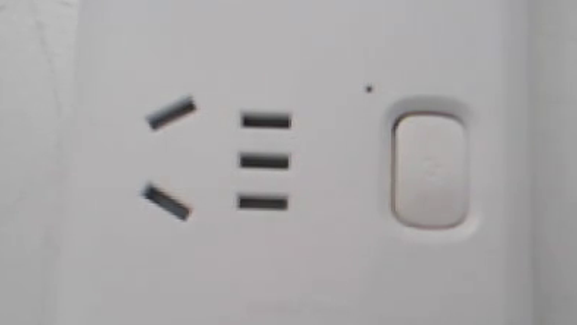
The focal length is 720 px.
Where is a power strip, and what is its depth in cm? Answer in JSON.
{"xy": [296, 284], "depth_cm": 10.2}
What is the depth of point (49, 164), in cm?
13.4
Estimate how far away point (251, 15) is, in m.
0.110
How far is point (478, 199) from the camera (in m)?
0.107
